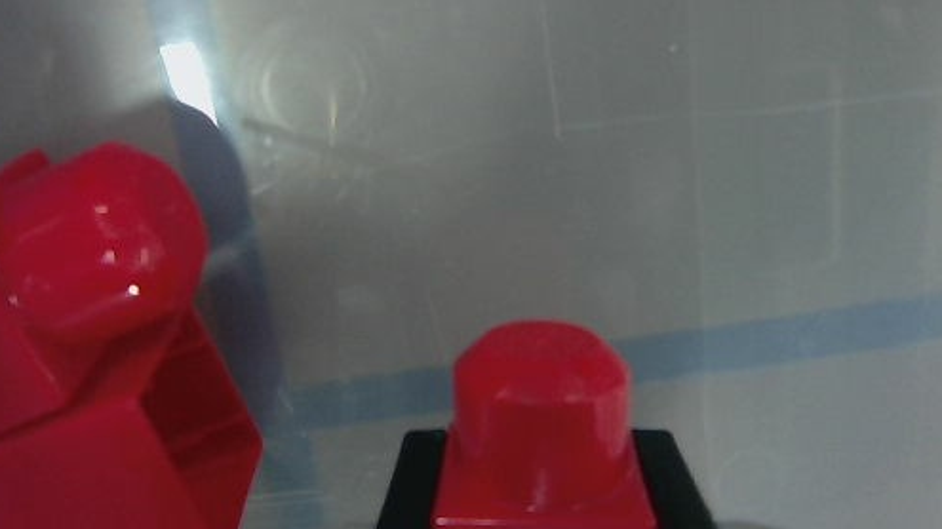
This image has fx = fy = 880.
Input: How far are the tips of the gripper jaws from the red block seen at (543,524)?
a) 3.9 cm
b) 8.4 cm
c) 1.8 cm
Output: a
